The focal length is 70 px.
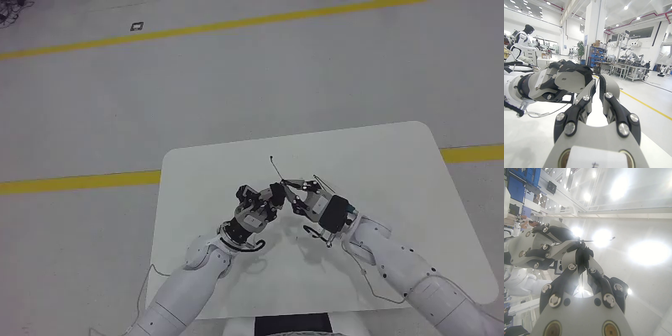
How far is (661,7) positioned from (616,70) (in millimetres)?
4191

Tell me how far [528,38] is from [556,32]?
4988 millimetres

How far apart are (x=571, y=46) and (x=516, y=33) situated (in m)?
4.879

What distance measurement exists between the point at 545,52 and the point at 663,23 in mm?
7316

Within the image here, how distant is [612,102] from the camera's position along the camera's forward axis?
76 millimetres

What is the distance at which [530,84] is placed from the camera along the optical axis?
0.416 ft

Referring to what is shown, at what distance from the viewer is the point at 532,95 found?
0.113m

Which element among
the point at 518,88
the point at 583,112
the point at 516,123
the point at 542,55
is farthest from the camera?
the point at 542,55

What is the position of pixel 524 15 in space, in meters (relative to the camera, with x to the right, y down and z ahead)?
(-4.170, -4.557, 4.944)

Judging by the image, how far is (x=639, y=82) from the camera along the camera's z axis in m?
3.358

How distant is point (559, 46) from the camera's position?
20.826 ft

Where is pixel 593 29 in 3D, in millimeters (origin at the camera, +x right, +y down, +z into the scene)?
(399, -3575, 4383)

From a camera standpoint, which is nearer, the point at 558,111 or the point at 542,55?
the point at 558,111

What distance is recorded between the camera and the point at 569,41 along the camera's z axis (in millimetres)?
6330

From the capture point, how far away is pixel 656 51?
4371 millimetres

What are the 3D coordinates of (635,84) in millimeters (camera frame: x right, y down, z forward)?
(2274, 24, 3084)

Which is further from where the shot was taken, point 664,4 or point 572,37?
point 572,37

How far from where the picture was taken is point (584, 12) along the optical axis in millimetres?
5104

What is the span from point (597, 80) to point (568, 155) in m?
3.009

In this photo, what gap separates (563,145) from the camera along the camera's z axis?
5.6cm

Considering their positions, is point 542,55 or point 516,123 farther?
point 542,55

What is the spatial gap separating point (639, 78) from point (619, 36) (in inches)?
101.32

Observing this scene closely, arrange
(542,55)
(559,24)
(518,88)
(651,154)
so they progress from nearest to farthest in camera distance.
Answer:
(518,88)
(651,154)
(542,55)
(559,24)
